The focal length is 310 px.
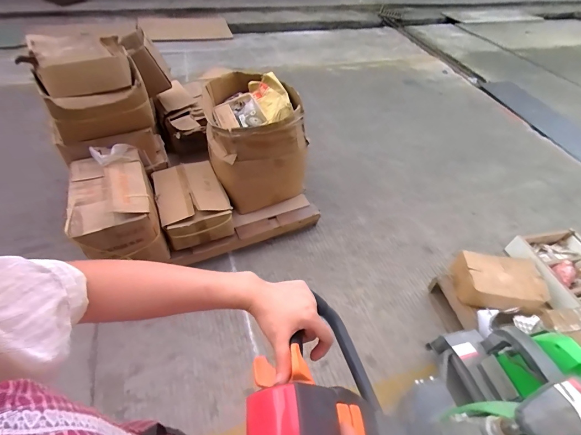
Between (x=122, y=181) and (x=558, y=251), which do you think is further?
(x=558, y=251)

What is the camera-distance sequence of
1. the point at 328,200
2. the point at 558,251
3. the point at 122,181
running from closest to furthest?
the point at 122,181 < the point at 558,251 < the point at 328,200

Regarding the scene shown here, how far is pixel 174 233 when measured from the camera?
4.645ft

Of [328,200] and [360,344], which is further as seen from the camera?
[328,200]

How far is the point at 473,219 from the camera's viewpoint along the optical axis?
1906 mm

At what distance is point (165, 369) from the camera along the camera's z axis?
1.29 meters

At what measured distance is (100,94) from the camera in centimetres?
131.5

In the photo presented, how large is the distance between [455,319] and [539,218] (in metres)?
1.08

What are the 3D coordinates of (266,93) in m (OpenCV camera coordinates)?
(-0.124, -0.640, 1.609)

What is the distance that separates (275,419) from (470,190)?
218.2cm

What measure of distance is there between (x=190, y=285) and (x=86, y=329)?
4.084 ft

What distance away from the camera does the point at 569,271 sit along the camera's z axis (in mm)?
1367

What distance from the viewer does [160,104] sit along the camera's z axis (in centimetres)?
187.5

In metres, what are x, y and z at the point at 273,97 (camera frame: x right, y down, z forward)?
(-0.084, -0.598, 1.553)

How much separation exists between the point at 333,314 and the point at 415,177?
1.82 m

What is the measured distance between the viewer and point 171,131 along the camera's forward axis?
1.80m

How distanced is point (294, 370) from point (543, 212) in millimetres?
2334

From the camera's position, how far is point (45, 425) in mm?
204

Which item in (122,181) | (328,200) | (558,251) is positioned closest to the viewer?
(122,181)

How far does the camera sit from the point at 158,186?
62.32 inches

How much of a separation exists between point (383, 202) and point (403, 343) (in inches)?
34.43

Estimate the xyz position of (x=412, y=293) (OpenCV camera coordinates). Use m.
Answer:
(0.614, 0.381, 1.565)

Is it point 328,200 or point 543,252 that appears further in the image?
point 328,200
